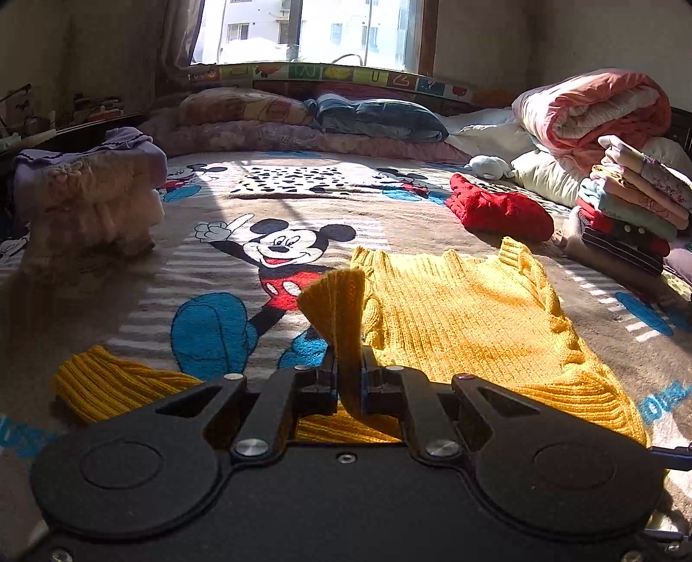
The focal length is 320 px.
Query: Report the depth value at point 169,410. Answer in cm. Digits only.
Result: 7.2
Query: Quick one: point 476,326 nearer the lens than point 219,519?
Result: Nope
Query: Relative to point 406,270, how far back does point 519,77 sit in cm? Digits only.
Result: 114.6
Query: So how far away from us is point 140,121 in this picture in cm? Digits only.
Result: 127.5
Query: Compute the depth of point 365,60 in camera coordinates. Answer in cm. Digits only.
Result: 146.6
